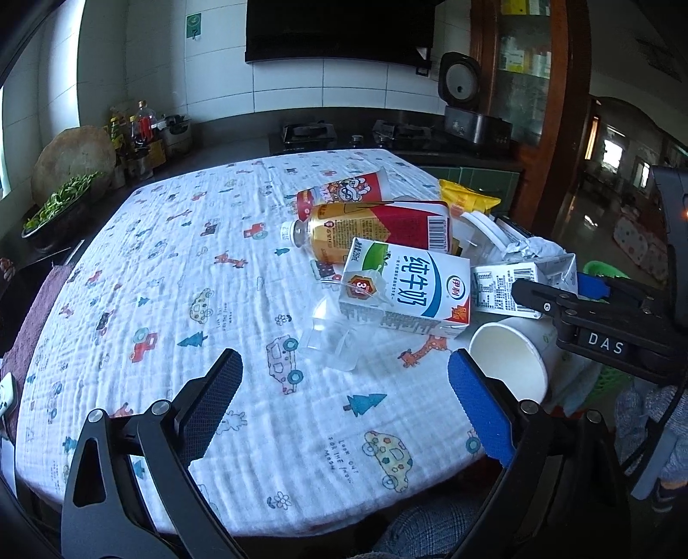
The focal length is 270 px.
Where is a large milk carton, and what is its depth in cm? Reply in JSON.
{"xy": [392, 286], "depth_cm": 21.6}
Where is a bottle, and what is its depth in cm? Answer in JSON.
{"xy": [330, 228], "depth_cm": 26.1}
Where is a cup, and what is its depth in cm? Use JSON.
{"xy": [514, 350], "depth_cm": 15.5}
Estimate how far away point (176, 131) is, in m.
0.777
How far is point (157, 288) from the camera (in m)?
0.264
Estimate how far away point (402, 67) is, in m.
1.033
